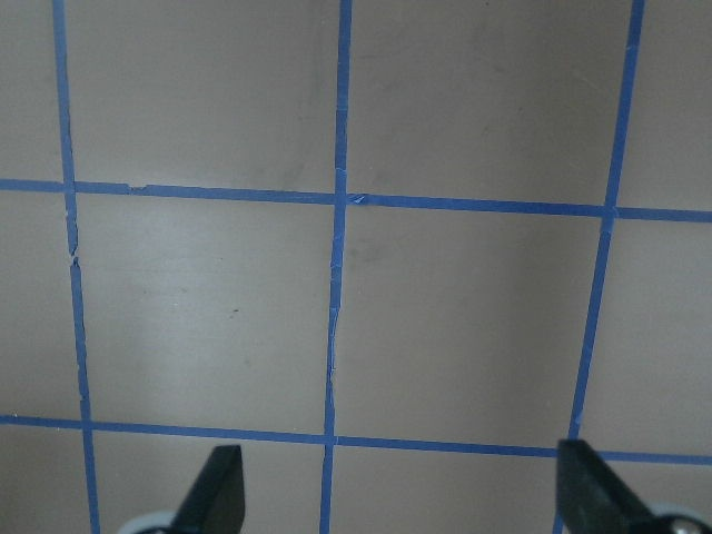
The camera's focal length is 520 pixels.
Input: Can you estimate how far the spot at (8, 393) is from the spot at (323, 424)? Report lengths in centimeters.
Output: 31.5 cm
Input: How far away does the spot at (614, 267) sit from the point where this was shot? Report lengths in centimeters.
Output: 46.6 cm
Input: With the spot at (218, 78) as zero, what's the depth of the spot at (323, 424)? Report lengths in centimeters.
Output: 6.8 cm
Input: Tell me the distance between the camera and the spot at (8, 393). Report lengths in centimeters.
Output: 51.1 cm
Input: Does the spot at (179, 129) sit beyond the 99 cm mark from the camera? Write 1 for yes and 0 for no.
Output: 0
Input: How far is the spot at (387, 317) from the spot at (386, 189)? Report lengths in centimeters.
Output: 11.9 cm
Input: Less than 24 cm from the camera: is that where the spot at (387, 317) is? Write 1 for yes and 0 for no.
Output: 0
Input: For the log: distance between the spot at (218, 78) and the spot at (179, 129)? Report lengths in centimeters.
Output: 5.6 cm
